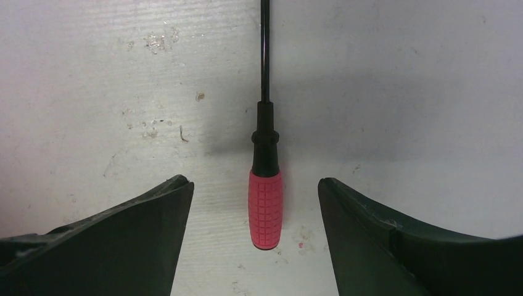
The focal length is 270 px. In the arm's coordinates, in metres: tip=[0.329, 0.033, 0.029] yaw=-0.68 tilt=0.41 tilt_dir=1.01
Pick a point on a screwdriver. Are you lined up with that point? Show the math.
Screwdriver: pixel (266, 185)
Spot straight below the gripper: (254, 173)
Gap right in the picture ≈ 0.007 m
Gap up in the picture ≈ -0.006 m
Picture right, in the arm's axes = (cos(yaw), sin(yaw)) = (cos(-0.68), sin(-0.68)) = (0.778, -0.629)
Picture up, in the arm's axes = (-sin(yaw), cos(yaw)) = (0.629, 0.778)
Move = gap right · picture right + gap up · picture up = 0.007 · (0.778, -0.629) + (-0.006) · (0.629, 0.778) = (0.002, -0.009) m
Target = tip + move = (0.329, 0.033) + (0.002, -0.009) = (0.331, 0.024) m
Length of the move = √(0.002² + (-0.009)²) = 0.009 m
Lined up (within 0.02 m)? 0.009 < 0.02, so yes
